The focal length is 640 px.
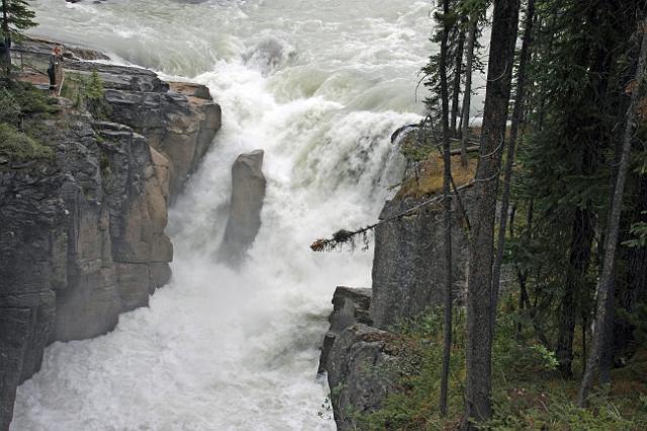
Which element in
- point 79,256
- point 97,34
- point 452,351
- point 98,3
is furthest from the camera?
point 98,3

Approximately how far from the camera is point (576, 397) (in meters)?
10.3

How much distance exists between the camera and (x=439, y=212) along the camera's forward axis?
52.2 feet

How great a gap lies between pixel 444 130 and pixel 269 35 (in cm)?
3710

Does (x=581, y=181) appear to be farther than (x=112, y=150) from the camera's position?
No

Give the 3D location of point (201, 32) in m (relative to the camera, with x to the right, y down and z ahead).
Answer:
(-8.74, -13.10, 45.75)

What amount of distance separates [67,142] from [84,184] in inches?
63.9

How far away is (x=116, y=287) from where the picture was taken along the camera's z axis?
23.7 metres

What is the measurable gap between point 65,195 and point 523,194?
14.3 meters

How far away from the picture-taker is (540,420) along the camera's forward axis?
975 centimetres

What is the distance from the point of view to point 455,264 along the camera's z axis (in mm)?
15336

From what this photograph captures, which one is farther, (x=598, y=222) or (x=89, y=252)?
(x=89, y=252)

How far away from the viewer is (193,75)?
39.1 metres

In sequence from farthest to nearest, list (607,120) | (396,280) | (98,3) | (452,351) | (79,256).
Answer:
(98,3), (79,256), (396,280), (452,351), (607,120)

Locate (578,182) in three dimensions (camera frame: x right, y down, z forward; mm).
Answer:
(4014, -517, 10023)

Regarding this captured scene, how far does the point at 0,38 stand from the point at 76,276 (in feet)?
26.7

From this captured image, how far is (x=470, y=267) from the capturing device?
9719 millimetres

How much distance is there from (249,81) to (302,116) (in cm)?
863

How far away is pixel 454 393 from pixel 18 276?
1319 centimetres

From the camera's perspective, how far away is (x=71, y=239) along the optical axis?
20359 millimetres

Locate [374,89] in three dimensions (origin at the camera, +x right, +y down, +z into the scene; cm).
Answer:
(263, -649, 3288)

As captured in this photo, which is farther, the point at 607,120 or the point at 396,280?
the point at 396,280

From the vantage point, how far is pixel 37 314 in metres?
19.4
